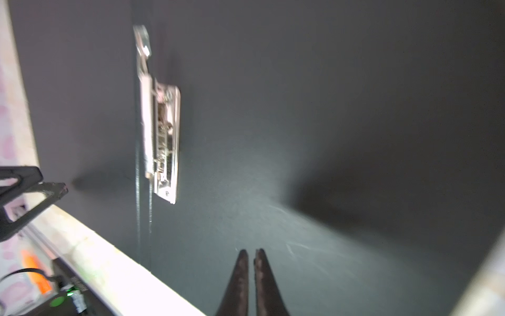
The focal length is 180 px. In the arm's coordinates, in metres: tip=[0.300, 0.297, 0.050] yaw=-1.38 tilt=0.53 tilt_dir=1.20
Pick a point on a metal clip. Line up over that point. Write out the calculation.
Metal clip: pixel (160, 98)
Where the gripper would land: (273, 221)
Offset right in the image ≈ -0.098 m
Offset up in the image ≈ 0.086 m
Image right, in the arm's axes = (cos(yaw), sin(yaw)) = (cos(-1.38), sin(-1.38)) = (0.190, -0.982)
Image up, in the arm's axes = (-sin(yaw), cos(yaw)) = (0.982, 0.190)
Move = offset right * image right + offset up * image up = -0.098 * (0.190, -0.982) + 0.086 * (0.982, 0.190) = (0.066, 0.113) m
Goal = tip + move = (0.300, 0.297) + (0.066, 0.113) = (0.366, 0.410) m
Distance to move = sqrt(0.066^2 + 0.113^2) = 0.131 m
Lined up before moving (within 0.02 m)? 0.131 >= 0.02, so no
